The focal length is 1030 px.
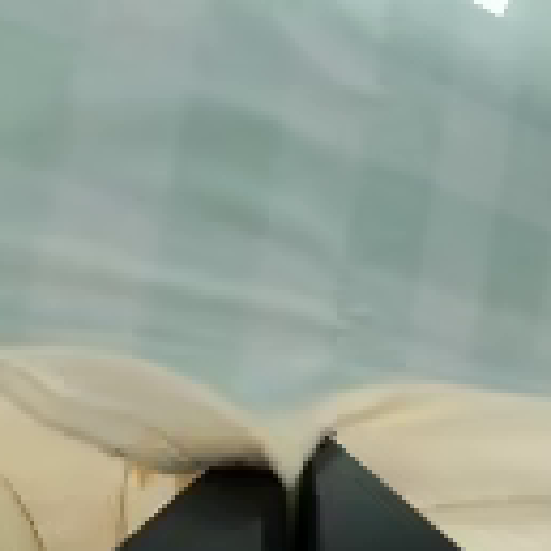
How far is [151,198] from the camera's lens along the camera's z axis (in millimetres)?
319

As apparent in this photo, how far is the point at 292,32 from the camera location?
35.3 centimetres

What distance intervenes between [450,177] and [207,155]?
113 millimetres

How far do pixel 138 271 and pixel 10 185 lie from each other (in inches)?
1.86

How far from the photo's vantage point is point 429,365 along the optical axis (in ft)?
1.284

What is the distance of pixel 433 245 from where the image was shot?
0.393 meters

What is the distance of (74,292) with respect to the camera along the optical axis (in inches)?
11.96

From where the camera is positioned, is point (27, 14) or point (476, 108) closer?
point (27, 14)

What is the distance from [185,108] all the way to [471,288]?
14.4 cm

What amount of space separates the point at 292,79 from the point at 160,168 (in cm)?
6.2

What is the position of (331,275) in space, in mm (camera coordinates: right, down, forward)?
(20, 0, 361)

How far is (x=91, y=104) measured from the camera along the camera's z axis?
307 millimetres

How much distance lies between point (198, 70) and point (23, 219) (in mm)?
77

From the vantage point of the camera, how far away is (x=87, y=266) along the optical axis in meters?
0.306

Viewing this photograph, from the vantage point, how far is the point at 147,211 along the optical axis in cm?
31.9

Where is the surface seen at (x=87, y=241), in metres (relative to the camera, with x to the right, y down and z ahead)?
(-0.056, -0.010, 0.306)

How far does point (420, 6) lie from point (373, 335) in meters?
0.126

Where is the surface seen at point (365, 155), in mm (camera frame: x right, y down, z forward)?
(32, -43, 372)

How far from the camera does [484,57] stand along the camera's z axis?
41.1 cm
